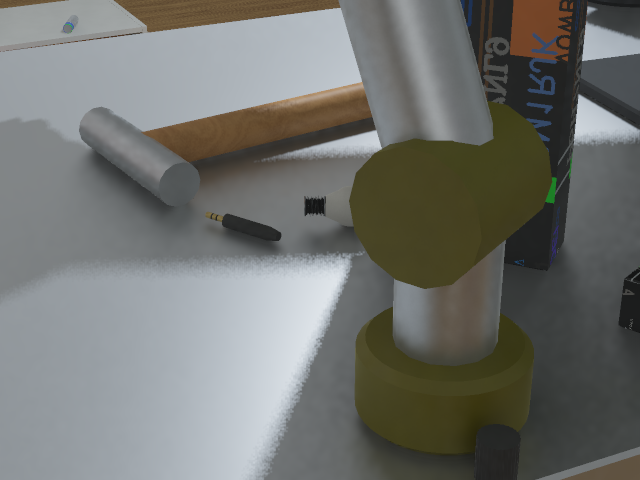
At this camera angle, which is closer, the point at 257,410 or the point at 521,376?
the point at 521,376

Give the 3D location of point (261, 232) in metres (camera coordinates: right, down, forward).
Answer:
(-0.032, -0.004, 0.643)

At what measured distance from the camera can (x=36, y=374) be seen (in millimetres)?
529

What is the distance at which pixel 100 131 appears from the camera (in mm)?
734

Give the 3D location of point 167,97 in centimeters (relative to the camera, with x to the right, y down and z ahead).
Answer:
(-10.9, -10.2, 85.1)

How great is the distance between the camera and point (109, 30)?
2.323 m

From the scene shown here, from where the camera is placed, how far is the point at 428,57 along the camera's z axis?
16.74 inches

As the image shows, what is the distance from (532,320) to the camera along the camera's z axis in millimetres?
570

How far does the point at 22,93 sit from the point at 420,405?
50.1 centimetres

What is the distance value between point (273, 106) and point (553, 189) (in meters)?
0.231

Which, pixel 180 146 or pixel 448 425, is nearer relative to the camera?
pixel 448 425

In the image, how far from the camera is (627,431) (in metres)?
0.490

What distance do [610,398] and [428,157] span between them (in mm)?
157

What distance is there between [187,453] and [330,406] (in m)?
0.066

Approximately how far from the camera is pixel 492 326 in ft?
1.548

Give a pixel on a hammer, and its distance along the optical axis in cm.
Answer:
(212, 137), 73.5 cm

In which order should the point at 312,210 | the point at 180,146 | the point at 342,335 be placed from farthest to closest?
the point at 180,146 > the point at 312,210 > the point at 342,335

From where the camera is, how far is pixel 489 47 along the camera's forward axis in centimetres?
57.6
